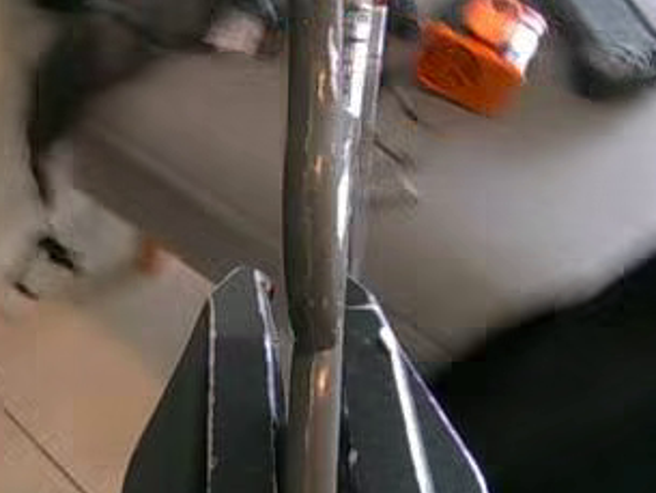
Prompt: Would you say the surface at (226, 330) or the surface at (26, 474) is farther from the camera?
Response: surface at (26, 474)

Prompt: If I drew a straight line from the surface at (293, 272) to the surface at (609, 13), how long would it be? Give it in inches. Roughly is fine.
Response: 31

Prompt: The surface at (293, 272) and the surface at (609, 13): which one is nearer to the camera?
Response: surface at (293, 272)

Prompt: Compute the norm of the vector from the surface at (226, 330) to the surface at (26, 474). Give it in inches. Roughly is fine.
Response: 34

